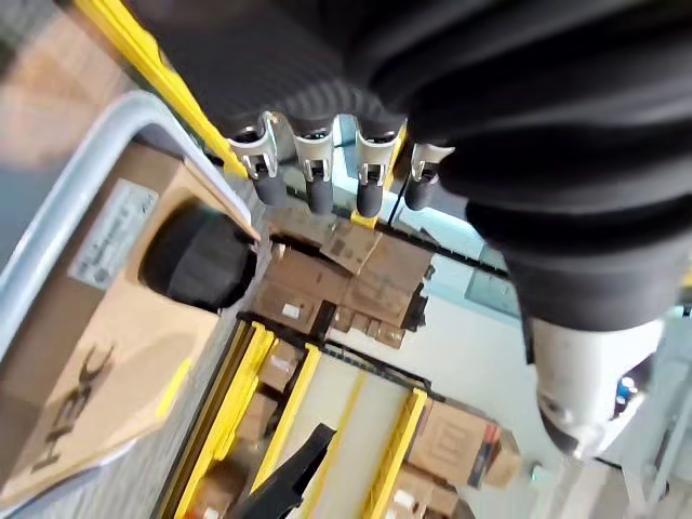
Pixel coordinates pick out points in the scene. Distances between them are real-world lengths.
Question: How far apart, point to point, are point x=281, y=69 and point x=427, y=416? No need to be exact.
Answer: 2315 millimetres

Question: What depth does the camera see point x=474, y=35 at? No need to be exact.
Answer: 64 millimetres

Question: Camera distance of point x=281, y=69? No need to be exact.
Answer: 79 millimetres

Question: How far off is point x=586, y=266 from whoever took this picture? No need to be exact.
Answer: 87 millimetres

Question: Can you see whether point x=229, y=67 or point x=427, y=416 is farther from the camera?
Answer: point x=427, y=416

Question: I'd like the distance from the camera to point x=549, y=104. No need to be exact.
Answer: 67 millimetres

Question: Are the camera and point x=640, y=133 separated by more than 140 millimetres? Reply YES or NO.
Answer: NO

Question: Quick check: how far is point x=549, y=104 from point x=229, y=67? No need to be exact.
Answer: 70 millimetres

